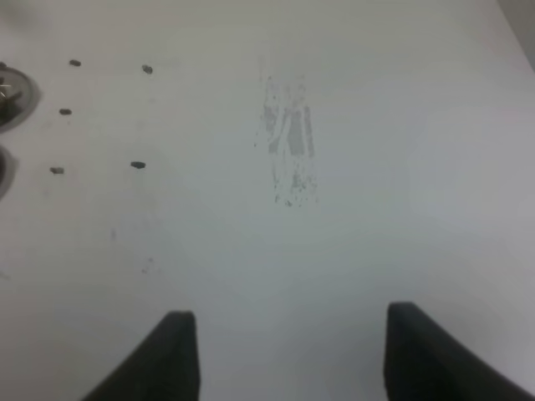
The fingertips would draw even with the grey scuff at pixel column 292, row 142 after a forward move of 36.7 cm.
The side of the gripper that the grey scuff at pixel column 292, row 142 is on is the right.
